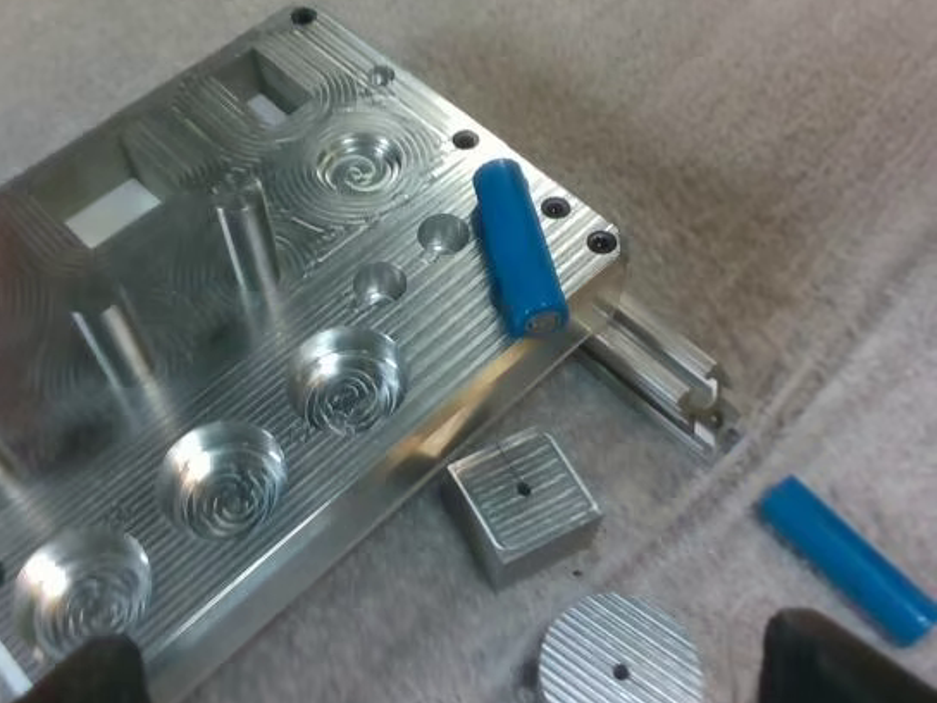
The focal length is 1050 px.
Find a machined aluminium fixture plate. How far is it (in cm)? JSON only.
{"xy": [267, 343], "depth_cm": 35.3}
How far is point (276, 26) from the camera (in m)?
0.433
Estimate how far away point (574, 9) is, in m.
0.515
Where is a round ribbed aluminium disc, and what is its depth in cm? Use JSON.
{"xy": [620, 676], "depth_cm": 32.2}
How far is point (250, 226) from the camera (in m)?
0.340
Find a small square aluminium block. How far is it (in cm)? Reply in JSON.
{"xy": [522, 502], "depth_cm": 35.1}
